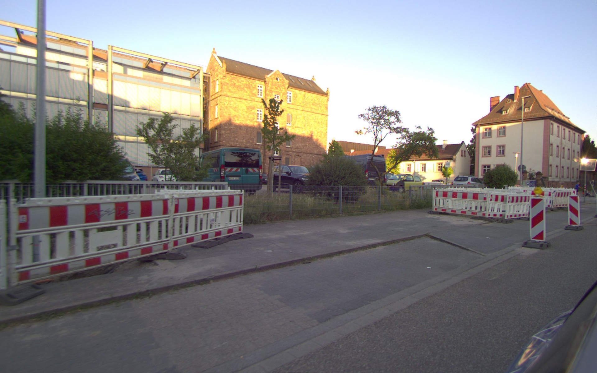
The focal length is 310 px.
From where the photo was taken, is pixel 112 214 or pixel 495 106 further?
pixel 495 106

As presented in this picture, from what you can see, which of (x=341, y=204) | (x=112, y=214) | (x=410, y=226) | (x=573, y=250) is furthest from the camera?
(x=341, y=204)

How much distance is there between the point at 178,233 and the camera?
268 inches

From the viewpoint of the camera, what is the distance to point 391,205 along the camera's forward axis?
1422cm

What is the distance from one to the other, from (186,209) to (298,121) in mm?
52853

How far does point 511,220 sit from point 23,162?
15.4 metres

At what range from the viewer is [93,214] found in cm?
425

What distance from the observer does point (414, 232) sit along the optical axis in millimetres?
8466

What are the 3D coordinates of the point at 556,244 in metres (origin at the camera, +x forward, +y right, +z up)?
(7.69, 6.53, -1.47)

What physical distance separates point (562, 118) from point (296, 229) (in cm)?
6213

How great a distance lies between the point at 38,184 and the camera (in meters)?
5.99

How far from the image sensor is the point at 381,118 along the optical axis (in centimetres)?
1539

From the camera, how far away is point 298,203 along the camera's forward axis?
11.1 m

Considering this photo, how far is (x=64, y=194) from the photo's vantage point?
7873mm

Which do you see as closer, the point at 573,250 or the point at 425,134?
the point at 573,250

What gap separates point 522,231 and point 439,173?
2295 inches

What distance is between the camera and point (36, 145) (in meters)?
7.12

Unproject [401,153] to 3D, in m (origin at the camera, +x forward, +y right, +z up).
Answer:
(17.02, 5.89, 1.58)

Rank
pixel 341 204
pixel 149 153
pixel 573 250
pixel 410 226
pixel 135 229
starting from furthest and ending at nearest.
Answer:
pixel 341 204
pixel 149 153
pixel 410 226
pixel 573 250
pixel 135 229

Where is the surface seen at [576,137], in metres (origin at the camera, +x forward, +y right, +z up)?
(57.94, 52.90, 8.25)

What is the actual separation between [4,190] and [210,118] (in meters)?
47.0

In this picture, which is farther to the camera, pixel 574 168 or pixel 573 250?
pixel 574 168

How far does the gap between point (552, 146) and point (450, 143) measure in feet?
58.3
